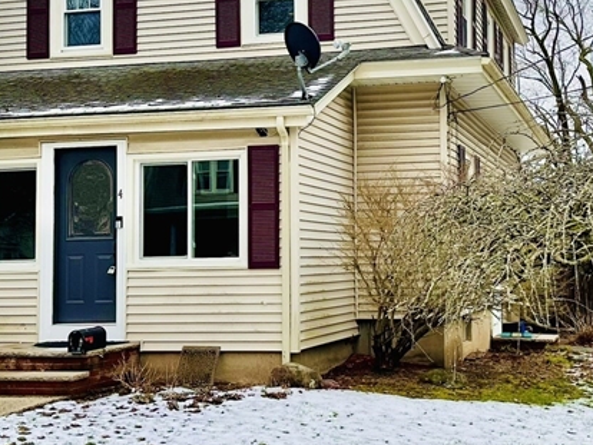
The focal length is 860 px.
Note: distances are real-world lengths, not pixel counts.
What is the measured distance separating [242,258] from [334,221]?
1481 millimetres

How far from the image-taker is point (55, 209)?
10.3 m

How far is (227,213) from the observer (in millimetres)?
9834

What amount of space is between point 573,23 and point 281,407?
20.6 m

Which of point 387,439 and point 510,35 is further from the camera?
point 510,35

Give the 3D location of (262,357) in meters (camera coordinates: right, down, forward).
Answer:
(-0.34, 1.46, 9.56)

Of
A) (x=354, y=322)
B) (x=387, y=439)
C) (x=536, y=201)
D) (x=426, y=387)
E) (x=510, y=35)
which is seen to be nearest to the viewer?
(x=536, y=201)

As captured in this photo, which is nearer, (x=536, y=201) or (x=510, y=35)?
(x=536, y=201)

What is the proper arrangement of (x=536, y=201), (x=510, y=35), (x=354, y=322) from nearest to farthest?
(x=536, y=201)
(x=354, y=322)
(x=510, y=35)

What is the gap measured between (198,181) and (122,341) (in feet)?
6.49

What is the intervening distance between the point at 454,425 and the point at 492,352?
5969 millimetres

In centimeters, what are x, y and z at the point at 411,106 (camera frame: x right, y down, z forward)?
(152, -152, 1114)

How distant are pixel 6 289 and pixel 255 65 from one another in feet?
13.5

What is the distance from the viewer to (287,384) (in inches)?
360

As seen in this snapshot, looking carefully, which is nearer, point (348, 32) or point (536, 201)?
point (536, 201)

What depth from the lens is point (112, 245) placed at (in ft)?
33.4

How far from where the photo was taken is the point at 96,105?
10.2 m

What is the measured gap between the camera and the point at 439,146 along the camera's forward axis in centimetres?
1100

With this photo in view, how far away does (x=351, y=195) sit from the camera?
1122 centimetres

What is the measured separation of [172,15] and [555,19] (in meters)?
17.0

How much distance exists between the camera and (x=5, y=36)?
12.7m

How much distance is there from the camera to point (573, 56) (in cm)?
2469

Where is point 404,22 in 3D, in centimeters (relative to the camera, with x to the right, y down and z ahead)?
(142, -261, 1105)
